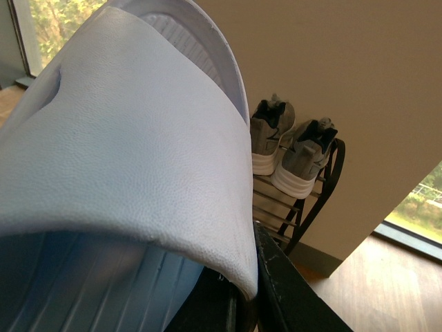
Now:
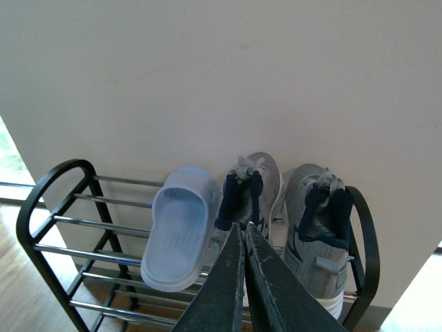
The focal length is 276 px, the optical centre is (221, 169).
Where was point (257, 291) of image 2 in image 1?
on the gripper
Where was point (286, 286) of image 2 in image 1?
on the gripper
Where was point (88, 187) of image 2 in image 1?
hidden
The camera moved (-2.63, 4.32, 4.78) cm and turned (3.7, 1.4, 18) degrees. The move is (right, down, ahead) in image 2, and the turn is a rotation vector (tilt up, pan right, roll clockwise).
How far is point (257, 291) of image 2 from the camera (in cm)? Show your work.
Match in image 1: it moves with the camera, so can't triangulate
Estimated depth ≈ 7.7 cm
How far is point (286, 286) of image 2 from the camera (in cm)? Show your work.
Match in image 1: it moves with the camera, so can't triangulate
Estimated depth ≈ 6.7 cm
